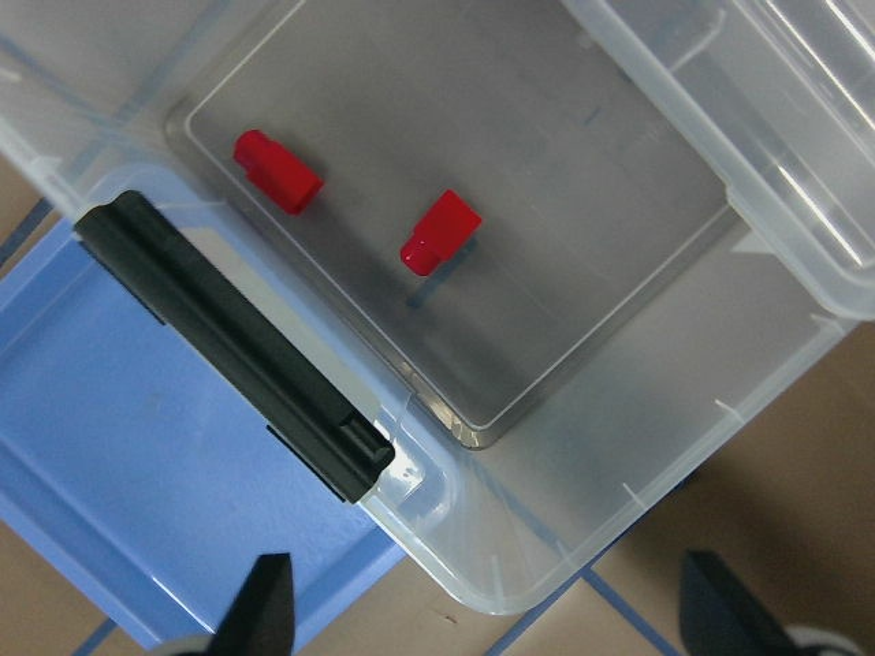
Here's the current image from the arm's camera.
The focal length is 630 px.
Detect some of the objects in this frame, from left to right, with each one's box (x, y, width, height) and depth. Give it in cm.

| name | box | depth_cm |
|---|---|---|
| blue plastic tray | [0, 223, 402, 425] | 47.6 |
| black plastic latch | [75, 191, 319, 311] | 28.7 |
| red plastic block | [234, 130, 90, 85] | 41.5 |
| red plastic block | [401, 190, 80, 86] | 41.8 |

